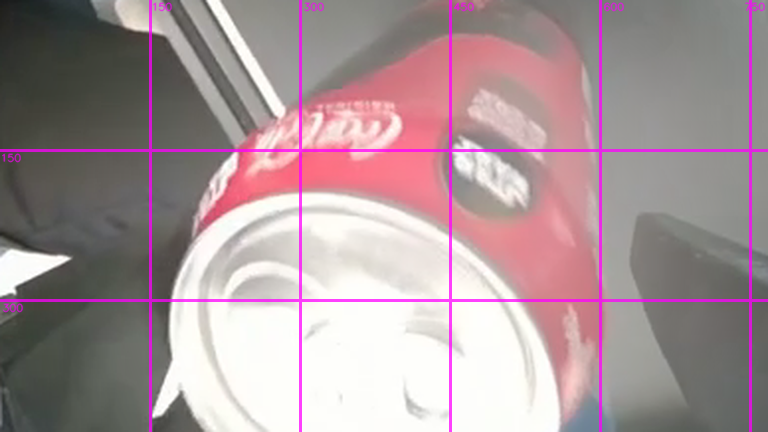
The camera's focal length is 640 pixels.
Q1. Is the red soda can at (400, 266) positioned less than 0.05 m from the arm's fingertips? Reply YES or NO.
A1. YES.

